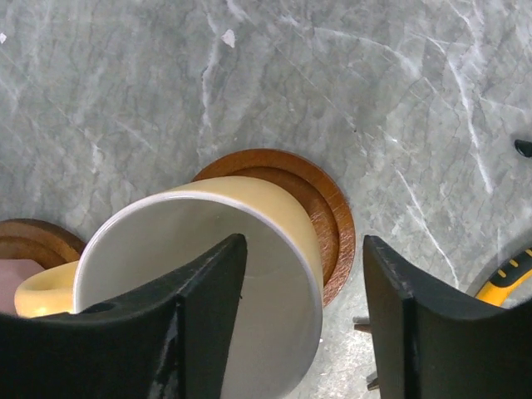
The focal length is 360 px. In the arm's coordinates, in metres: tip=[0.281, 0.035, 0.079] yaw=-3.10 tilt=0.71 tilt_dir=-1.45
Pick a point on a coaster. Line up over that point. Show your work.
Coaster: at (277, 166)
Spot straight below the gripper: (317, 212)
Gap right in the image ≈ -0.023 m
Gap up in the image ≈ 0.027 m
Image right, in the arm's axes = (cos(yaw), sin(yaw)) = (cos(-3.10), sin(-3.10)) = (-0.999, -0.042)
Image up, in the arm's axes = (-sin(yaw), cos(yaw)) = (0.042, -0.999)
Move = gap right * image right + gap up * image up = -0.023 * (-0.999, -0.042) + 0.027 * (0.042, -0.999) = (0.024, -0.026) m
New position = tip + move = (0.281, 0.035) + (0.024, -0.026) = (0.305, 0.009) m
Distance to move = sqrt(0.024^2 + (-0.026)^2) = 0.035 m
Lined up before the move (within 0.02 m)? 0.035 >= 0.02, so no
